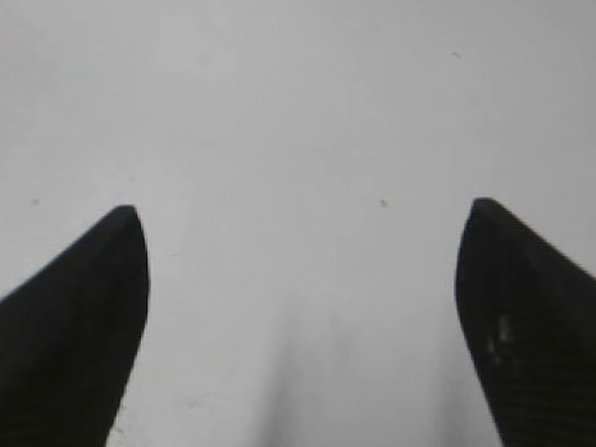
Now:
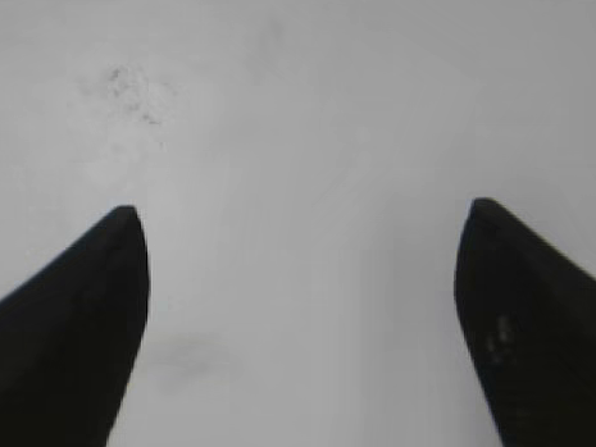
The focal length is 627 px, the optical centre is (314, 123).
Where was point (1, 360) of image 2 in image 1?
on the gripper
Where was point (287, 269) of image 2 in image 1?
out of view
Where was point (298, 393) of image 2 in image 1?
out of view
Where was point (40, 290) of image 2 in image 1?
on the gripper
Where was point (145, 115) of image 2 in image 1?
out of view
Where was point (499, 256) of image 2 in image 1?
on the gripper
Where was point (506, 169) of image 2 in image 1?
out of view
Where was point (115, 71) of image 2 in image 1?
hidden
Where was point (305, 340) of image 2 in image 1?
out of view
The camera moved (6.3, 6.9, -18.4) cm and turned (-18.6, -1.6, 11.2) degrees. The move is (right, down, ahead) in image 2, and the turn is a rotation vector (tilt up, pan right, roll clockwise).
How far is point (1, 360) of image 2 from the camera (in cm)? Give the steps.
Match in image 1: it moves with the camera, so can't triangulate
Depth ≈ 7.0 cm
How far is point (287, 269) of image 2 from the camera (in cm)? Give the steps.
Match in image 1: out of view, so can't triangulate
Depth ≈ 42.6 cm
